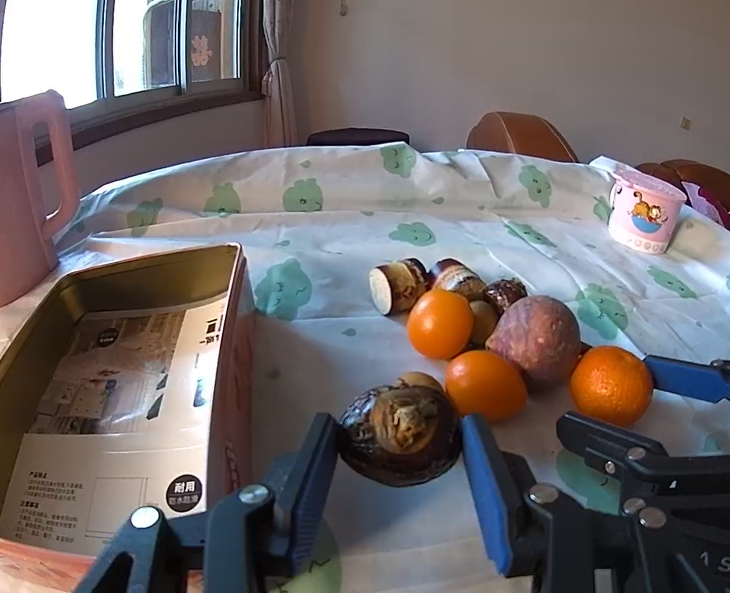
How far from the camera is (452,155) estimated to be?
0.449 metres

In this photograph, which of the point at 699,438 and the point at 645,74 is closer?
the point at 699,438

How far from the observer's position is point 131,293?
0.233m

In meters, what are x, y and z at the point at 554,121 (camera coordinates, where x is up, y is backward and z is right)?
(1.193, -2.058, 1.218)

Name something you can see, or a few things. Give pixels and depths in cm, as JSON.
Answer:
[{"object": "wrinkly dark round fruit", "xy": [401, 441], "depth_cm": 10.3}, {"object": "open tin box", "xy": [103, 351], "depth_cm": 20.6}]

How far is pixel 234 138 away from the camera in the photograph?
6.136 feet

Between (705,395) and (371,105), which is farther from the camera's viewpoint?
(371,105)

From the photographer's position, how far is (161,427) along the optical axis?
0.519 ft

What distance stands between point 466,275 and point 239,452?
0.540ft

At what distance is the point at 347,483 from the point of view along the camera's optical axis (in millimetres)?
138

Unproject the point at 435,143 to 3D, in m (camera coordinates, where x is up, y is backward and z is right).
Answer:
(1.030, -2.330, 0.452)

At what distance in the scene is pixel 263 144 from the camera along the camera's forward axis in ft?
7.130

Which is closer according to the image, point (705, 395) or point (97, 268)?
point (705, 395)

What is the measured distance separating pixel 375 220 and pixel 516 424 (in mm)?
263

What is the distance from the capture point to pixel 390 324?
0.232 meters

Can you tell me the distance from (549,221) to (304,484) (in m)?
0.422

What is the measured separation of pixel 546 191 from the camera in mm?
421

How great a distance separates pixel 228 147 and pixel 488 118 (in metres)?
1.328
